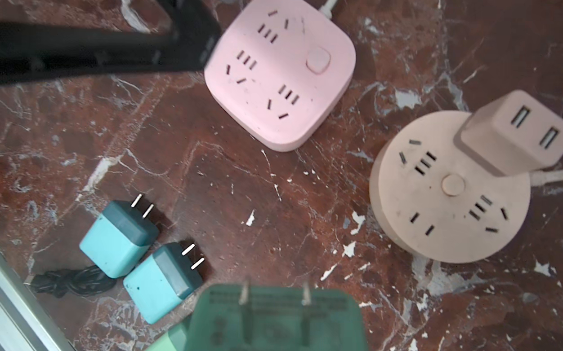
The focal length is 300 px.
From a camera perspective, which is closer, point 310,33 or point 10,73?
point 10,73

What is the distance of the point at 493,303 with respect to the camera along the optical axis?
23.3 centimetres

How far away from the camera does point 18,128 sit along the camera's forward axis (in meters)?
0.277

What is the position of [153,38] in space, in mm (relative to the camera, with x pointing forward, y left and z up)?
(89, 37, 37)

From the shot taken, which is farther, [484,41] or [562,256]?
[484,41]

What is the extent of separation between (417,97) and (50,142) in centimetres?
32.6

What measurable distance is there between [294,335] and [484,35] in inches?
11.37

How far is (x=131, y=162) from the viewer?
0.870 feet

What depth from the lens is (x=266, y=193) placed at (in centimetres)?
25.4

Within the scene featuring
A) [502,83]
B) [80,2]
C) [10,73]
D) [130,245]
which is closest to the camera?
[10,73]

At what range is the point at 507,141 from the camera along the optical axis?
0.178 metres

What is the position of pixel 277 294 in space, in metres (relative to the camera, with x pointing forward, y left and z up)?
(0.075, 0.001, -0.028)

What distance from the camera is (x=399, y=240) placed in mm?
222

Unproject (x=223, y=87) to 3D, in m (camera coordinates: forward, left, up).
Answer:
(0.236, 0.045, 0.063)

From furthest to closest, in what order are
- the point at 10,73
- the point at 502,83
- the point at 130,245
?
the point at 502,83 > the point at 130,245 > the point at 10,73

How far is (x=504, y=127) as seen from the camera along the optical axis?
6.93 inches

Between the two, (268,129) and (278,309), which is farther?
(268,129)

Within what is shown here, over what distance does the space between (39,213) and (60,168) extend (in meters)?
0.043

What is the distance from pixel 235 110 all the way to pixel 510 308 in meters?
0.251

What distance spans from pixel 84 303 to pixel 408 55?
0.340 m

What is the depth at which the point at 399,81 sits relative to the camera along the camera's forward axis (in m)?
0.260

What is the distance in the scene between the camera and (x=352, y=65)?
0.234 m

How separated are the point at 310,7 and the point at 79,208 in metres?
0.252
